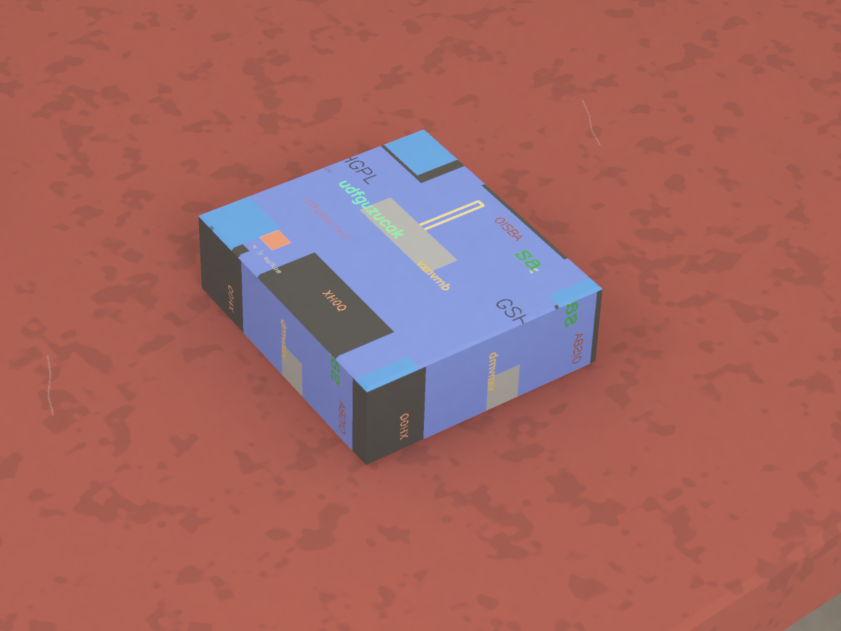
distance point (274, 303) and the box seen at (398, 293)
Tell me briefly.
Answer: Around 3.3 cm.
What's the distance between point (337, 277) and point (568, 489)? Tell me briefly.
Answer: Roughly 8.4 cm.
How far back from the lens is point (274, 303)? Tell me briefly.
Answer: It's 62.0 cm away.
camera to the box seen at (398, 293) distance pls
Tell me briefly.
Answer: Its depth is about 61.9 cm.
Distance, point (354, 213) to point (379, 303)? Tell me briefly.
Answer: Roughly 3.8 cm in a straight line.
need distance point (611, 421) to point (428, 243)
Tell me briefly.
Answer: They're about 6.9 cm apart.
